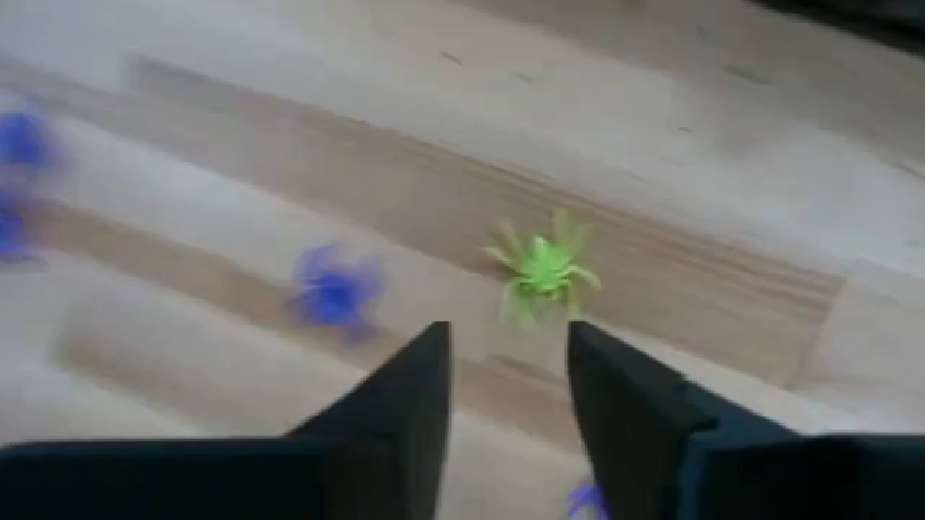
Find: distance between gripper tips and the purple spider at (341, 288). 67 mm
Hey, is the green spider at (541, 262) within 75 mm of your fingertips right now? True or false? true
